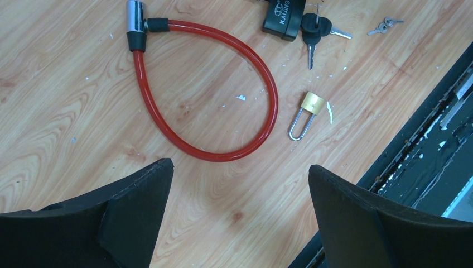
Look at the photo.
To centre the padlock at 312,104 by extending the frame, which side should I extend, right or left? Format: JSON

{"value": "right"}

If the gripper needs to reach the padlock, does it go left or right from the camera's viewpoint? Format: JSON

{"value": "right"}

Listing them right to left as the camera sees them, which should I name first, the key at 381,29 or the black lock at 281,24? Format: JSON

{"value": "the key"}

If the items were listed from top to bottom as they appear in the image, would the padlock come before the key at 381,29? Format: JSON

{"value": "no"}

Along the camera's left-right direction, which way would the black lock have to move to get closer to the key at 381,29: right or left? Format: JSON

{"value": "right"}

